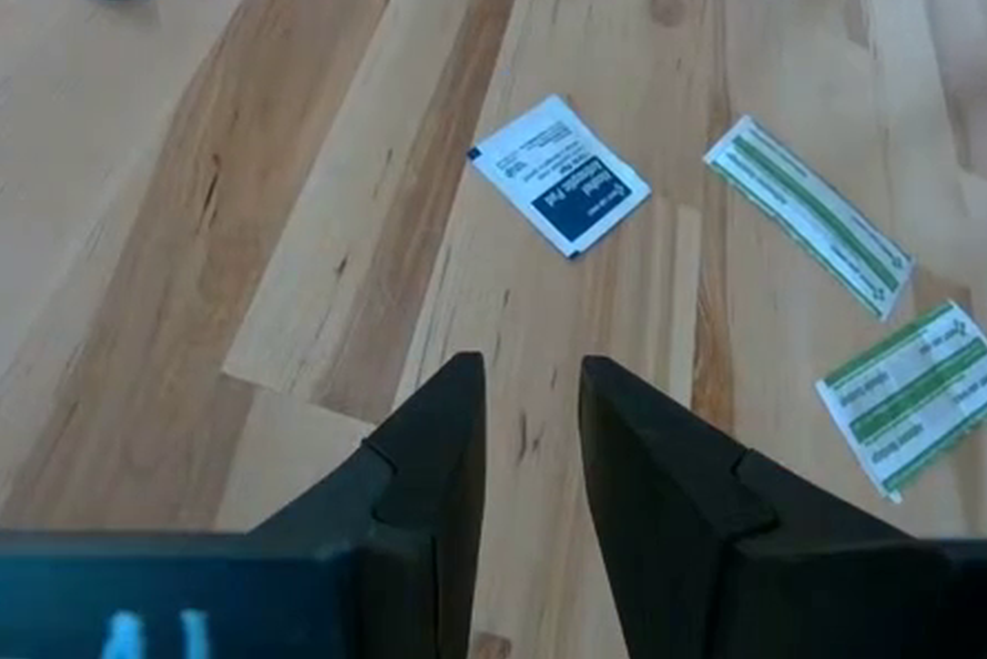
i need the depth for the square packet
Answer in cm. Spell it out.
Twenty-five centimetres
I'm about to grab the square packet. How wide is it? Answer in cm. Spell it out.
Five centimetres
